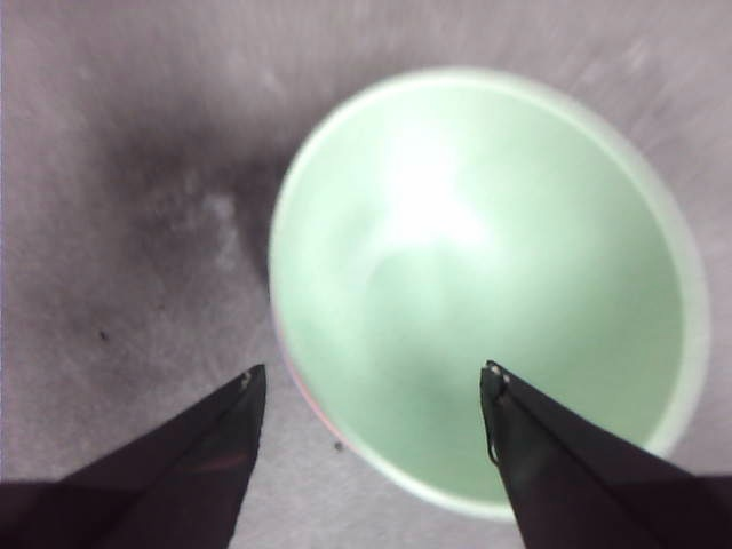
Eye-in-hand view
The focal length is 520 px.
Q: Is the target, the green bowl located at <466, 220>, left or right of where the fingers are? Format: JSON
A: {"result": "right"}
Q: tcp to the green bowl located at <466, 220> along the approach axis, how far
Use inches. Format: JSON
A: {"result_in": 5.8}
